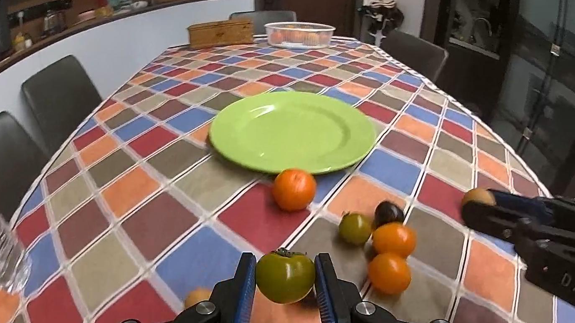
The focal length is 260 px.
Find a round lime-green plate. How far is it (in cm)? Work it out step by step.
Location: (272, 132)
Edges: (209, 131), (375, 133)
Size in pixels = √((375 - 209)² + (133 - 131)²) = 166 px
True size ≈ 21.9 cm
Distance from the camera = focal length · true size / size in pixels = 260 · 21.9 / 166 = 34.3 cm
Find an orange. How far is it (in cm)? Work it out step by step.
Location: (293, 191)
Edges: (272, 190), (315, 190)
Size in pixels = 315 - 272 = 43 px
True size ≈ 4.0 cm
Distance from the camera = focal length · true size / size in pixels = 260 · 4.0 / 43 = 24.2 cm
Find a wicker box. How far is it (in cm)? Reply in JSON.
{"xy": [235, 31], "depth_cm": 83.1}
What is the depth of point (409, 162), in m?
0.314
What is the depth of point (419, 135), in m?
0.371
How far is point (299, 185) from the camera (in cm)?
23.0
